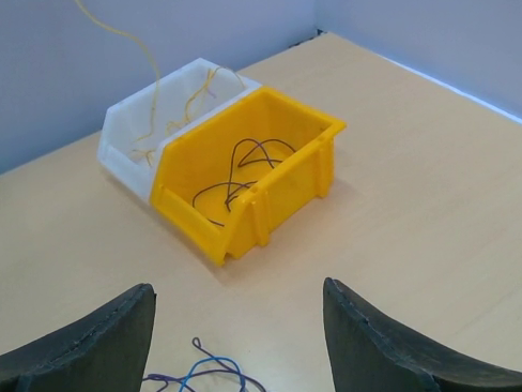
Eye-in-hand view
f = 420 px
When the white plastic bin near (133, 159) is dragged toward the photo's centre, which side of it trails, left or right? Format: JSON
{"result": "left"}
If the robot turns its camera a little to the right, does the white plastic bin near (133, 159) move toward the middle of the view? Format: JSON
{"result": "no"}
